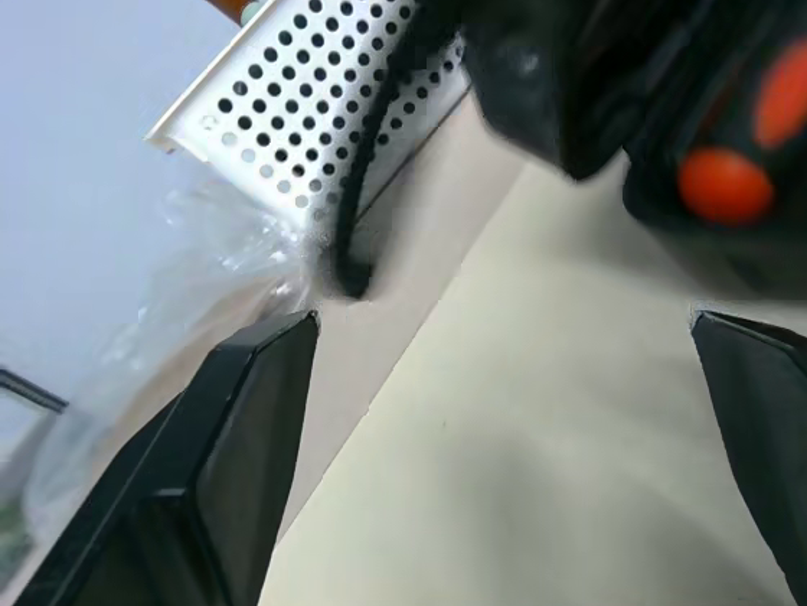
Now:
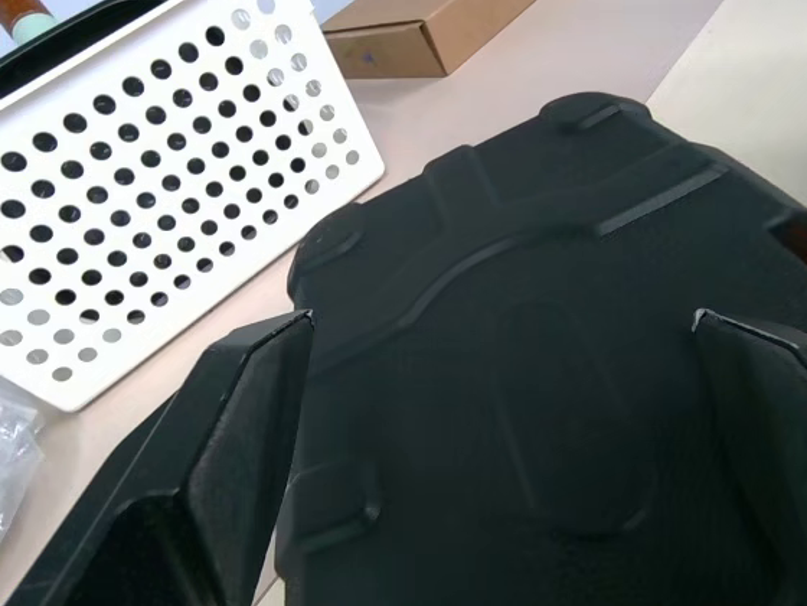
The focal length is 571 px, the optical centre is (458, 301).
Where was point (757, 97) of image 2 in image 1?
out of view
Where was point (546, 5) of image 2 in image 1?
out of view
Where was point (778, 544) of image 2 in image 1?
on the gripper
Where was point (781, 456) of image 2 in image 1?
on the gripper
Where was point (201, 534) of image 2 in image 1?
on the gripper
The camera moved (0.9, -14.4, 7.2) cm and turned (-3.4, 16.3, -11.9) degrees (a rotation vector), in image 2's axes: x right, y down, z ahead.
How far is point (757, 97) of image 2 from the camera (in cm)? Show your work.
Same point in image 1: out of view, so can't triangulate
Depth by eye: about 25.8 cm
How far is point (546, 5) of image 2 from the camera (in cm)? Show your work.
Same point in image 1: out of view, so can't triangulate
Depth by eye: about 45.4 cm
